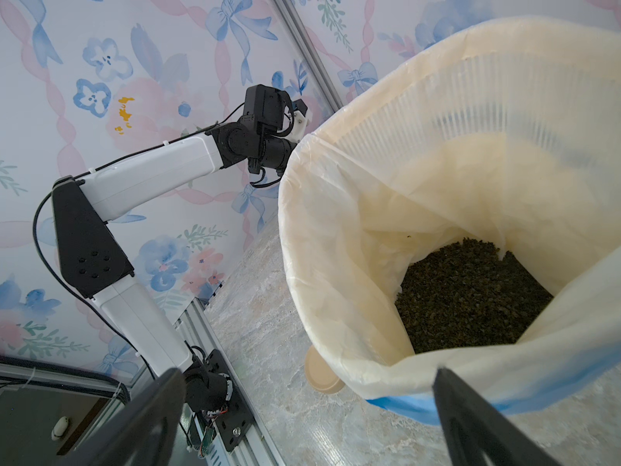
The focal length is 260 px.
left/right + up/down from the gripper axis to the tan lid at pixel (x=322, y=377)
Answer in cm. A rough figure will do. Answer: The in-plane displacement from the gripper axis to the tan lid at pixel (x=322, y=377) amounts to 1cm to the right and 32cm down.
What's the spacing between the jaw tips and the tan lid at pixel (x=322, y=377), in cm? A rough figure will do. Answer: The gap from the gripper tips to the tan lid at pixel (x=322, y=377) is around 40cm.
